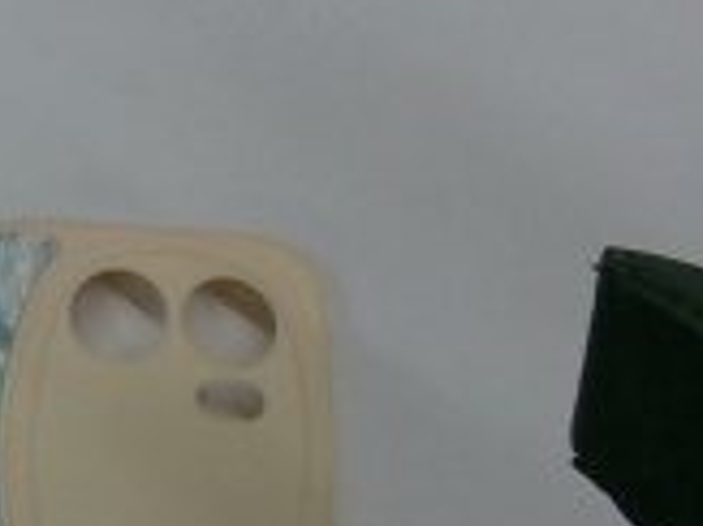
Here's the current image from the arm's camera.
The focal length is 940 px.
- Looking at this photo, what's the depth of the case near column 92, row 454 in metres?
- roughly 0.163 meters
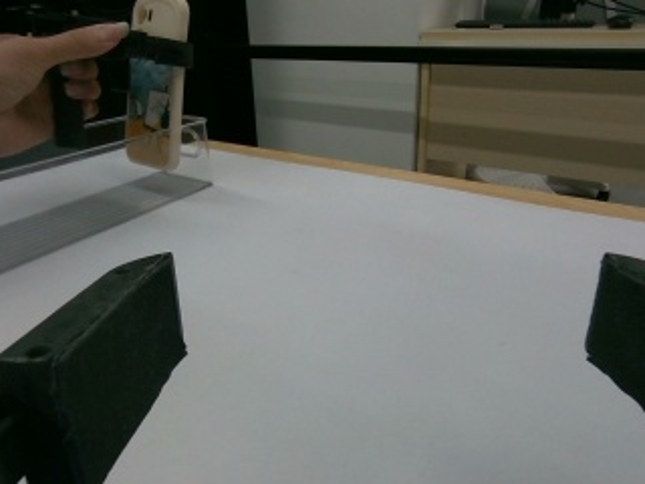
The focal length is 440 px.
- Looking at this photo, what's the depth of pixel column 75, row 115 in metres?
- roughly 0.399 meters
